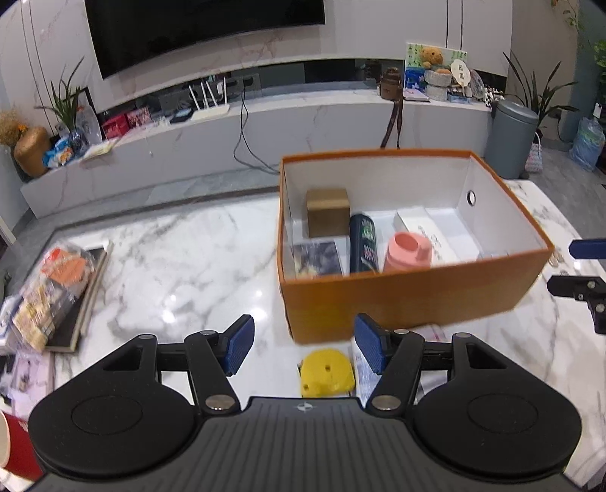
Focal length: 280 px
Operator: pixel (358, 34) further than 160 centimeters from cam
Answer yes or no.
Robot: No
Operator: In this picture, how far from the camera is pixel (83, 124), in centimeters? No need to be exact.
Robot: 121 centimeters
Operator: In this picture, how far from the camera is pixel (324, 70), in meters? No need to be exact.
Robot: 1.28 meters
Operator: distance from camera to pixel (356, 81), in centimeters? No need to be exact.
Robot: 135 centimeters
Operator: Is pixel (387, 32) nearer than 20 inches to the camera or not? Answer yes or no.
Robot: No
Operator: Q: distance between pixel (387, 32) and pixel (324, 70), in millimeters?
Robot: 408 millimeters
